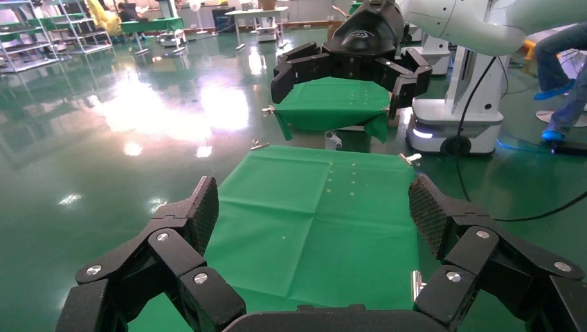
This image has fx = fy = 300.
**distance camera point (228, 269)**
About 67.4 centimeters from the camera.

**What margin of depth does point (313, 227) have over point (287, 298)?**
That's about 17.9 centimeters.

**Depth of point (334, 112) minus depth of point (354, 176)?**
Point (334, 112) is farther by 24.5 centimeters.

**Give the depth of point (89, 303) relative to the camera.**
8.0 centimeters.

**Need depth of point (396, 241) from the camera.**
Estimated at 76.2 centimeters.

